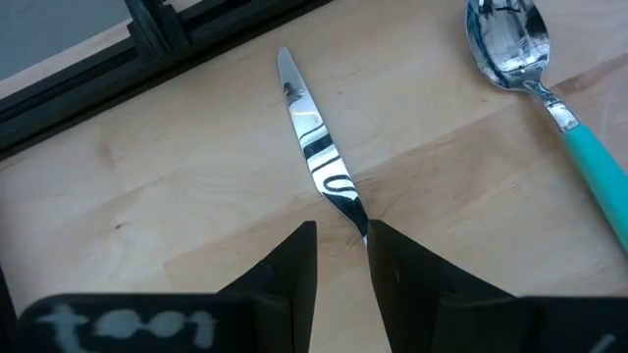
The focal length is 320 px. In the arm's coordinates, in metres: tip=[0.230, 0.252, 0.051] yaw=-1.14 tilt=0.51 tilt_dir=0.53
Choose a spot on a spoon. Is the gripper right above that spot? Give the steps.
Spoon: pixel (549, 98)
Where the gripper would land: (342, 233)
Error right in the picture ≈ 0.104 m
Error up in the picture ≈ 0.067 m
Picture right, in the arm's axes = (cos(yaw), sin(yaw)) = (cos(-1.14), sin(-1.14)) = (0.418, -0.909)
Picture up, in the arm's axes = (-sin(yaw), cos(yaw)) = (0.909, 0.418)
Move = error right × picture right + error up × picture up = 0.104 × (0.418, -0.909) + 0.067 × (0.909, 0.418) = (0.104, -0.067) m
Goal = tip + move = (0.230, 0.252) + (0.104, -0.067) = (0.334, 0.185) m
Distance to move = √(0.104² + (-0.067)²) = 0.124 m
Lined up (within 0.02 m)? 0.124 ≥ 0.02, so no
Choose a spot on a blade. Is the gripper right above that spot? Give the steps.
Blade: pixel (319, 156)
Where the gripper would land: (342, 233)
Error right in the picture ≈ -0.011 m
Error up in the picture ≈ 0.040 m
Picture right, in the arm's axes = (cos(yaw), sin(yaw)) = (cos(-1.14), sin(-1.14)) = (0.418, -0.909)
Picture up, in the arm's axes = (-sin(yaw), cos(yaw)) = (0.909, 0.418)
Move = error right × picture right + error up × picture up = -0.011 × (0.418, -0.909) + 0.040 × (0.909, 0.418) = (0.032, 0.027) m
Goal = tip + move = (0.230, 0.252) + (0.032, 0.027) = (0.262, 0.279) m
Distance to move = √(0.032² + 0.027²) = 0.042 m
Lined up (within 0.02 m)? 0.042 ≥ 0.02, so no
